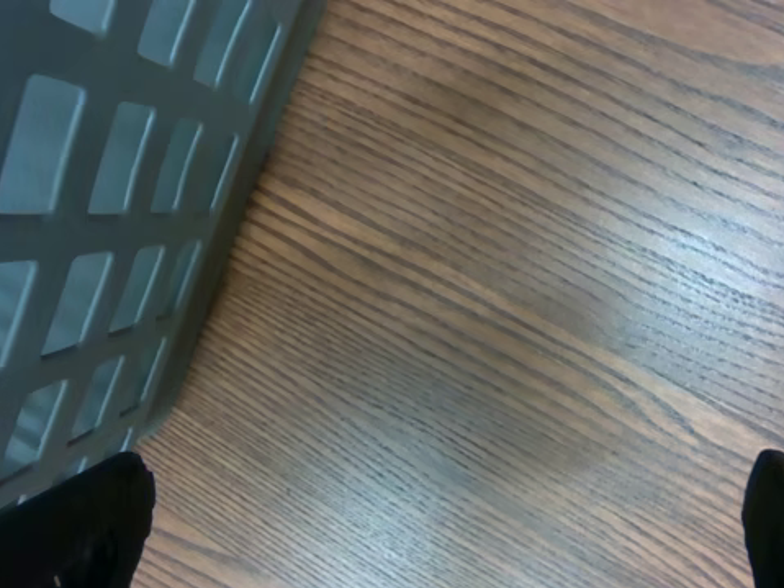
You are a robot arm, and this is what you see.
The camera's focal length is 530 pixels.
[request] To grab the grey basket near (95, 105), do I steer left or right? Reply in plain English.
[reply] The answer is left.
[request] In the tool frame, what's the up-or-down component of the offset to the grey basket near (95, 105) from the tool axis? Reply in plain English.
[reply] It's 58 millimeters up.
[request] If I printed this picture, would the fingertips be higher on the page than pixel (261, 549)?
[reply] Yes.
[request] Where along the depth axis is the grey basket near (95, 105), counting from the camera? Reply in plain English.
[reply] 122 millimeters.
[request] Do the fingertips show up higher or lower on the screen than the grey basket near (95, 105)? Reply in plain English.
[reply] The fingertips are lower in the shot.
